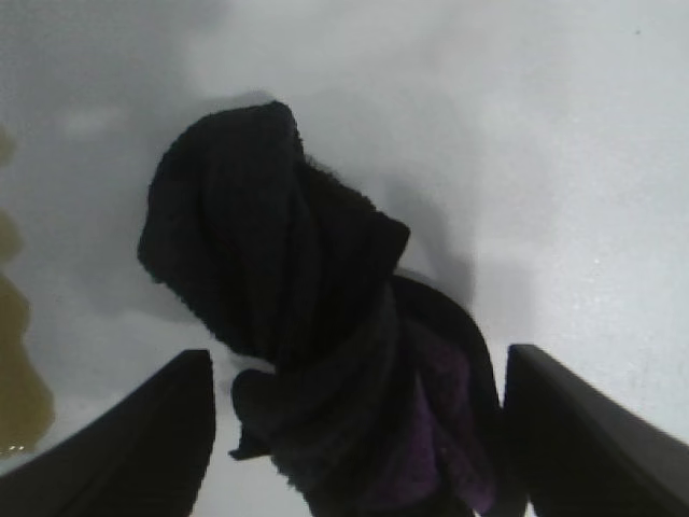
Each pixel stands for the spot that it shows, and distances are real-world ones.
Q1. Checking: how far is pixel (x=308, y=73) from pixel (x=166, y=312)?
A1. A straight line from pixel (x=308, y=73) to pixel (x=166, y=312) would be 76 mm long.

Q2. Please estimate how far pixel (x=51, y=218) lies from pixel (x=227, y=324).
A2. From pixel (x=51, y=218) to pixel (x=227, y=324) it is 68 mm.

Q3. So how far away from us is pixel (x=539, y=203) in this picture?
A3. Along the camera's viewing axis, pixel (x=539, y=203) is 146 mm out.

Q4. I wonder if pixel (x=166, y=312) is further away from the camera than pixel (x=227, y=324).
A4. yes

